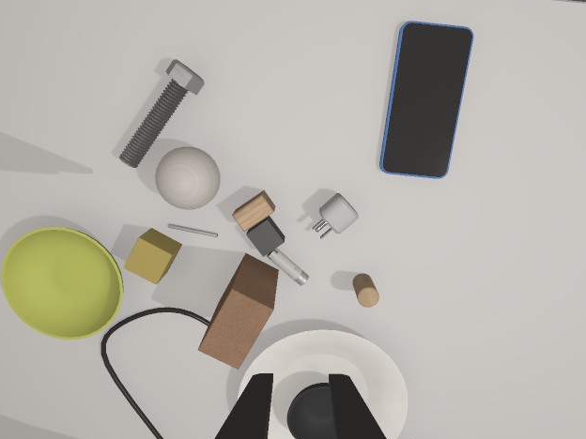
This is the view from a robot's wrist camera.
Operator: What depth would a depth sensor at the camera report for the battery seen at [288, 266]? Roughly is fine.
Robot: 17 inches.
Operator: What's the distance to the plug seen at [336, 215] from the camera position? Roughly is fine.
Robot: 15 inches.
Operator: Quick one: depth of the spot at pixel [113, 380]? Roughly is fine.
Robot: 19 inches.
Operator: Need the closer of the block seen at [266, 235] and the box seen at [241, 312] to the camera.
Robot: The box.
